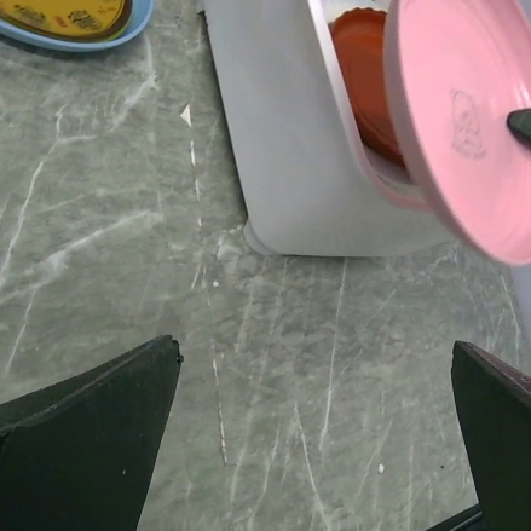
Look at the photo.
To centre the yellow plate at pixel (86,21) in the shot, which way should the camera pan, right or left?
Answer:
Left
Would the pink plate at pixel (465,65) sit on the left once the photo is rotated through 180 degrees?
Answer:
Yes
